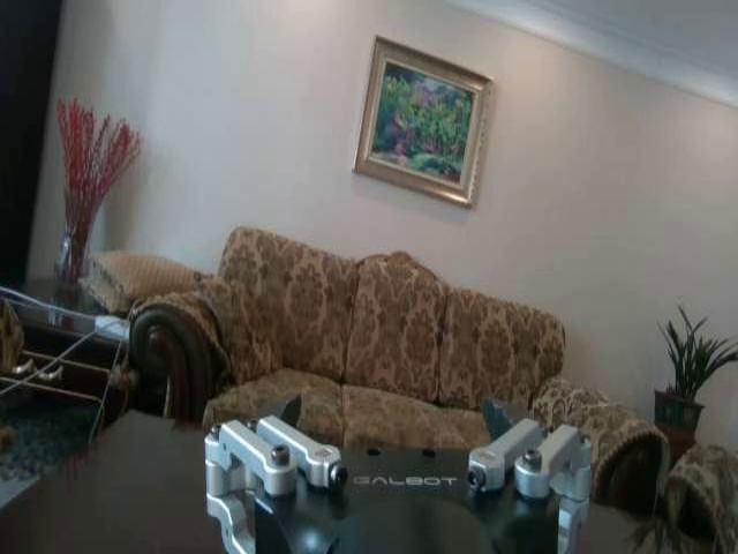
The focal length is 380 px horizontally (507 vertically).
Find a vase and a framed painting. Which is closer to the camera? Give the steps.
Vase: at (70, 261), depth ≈ 197.0 cm
Framed painting: at (422, 121), depth ≈ 238.7 cm
Depths: 197.0 < 238.7
Answer: vase
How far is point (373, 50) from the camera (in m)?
2.328
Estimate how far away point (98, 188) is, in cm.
204.8
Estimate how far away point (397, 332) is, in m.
2.072
